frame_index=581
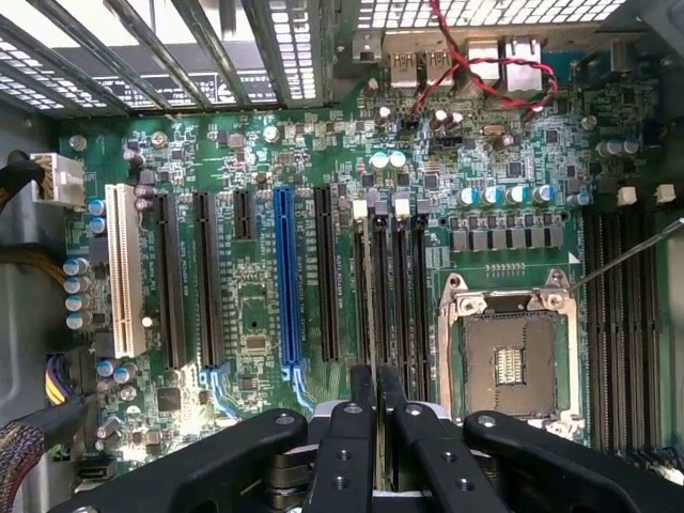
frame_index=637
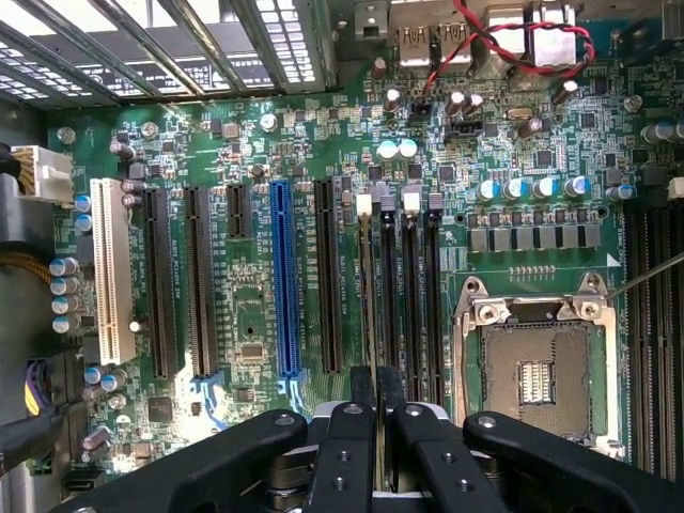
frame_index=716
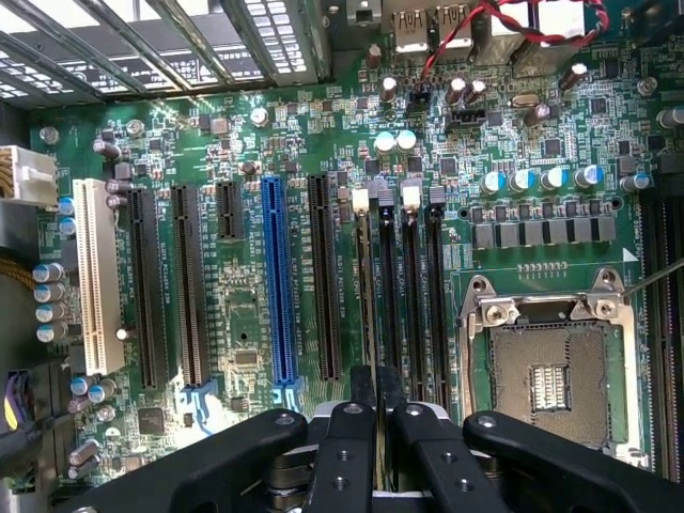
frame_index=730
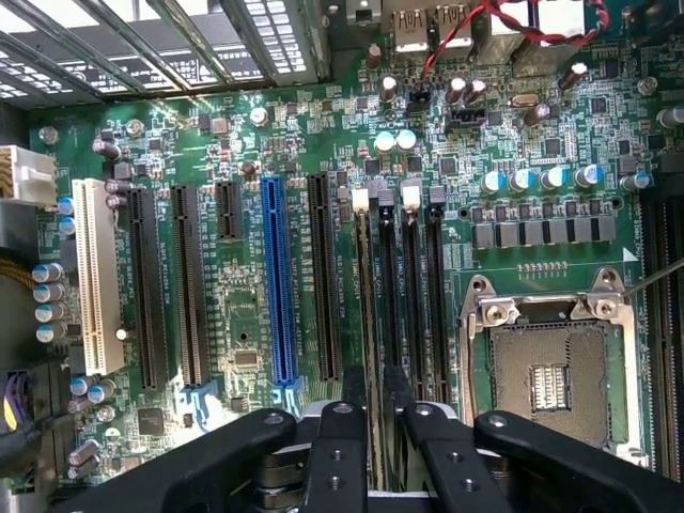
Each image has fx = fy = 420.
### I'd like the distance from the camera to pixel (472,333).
About 18.5 centimeters

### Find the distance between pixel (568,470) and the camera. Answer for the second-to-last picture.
About 7.8 centimeters

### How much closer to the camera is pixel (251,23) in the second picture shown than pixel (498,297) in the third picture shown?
4.7 centimeters

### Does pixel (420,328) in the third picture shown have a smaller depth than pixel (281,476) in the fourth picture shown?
No

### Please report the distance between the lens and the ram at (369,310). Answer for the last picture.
About 18.8 centimeters

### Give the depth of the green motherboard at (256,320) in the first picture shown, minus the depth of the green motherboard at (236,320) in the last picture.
3.0 centimeters

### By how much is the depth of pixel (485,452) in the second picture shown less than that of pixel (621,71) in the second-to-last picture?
8.8 centimeters

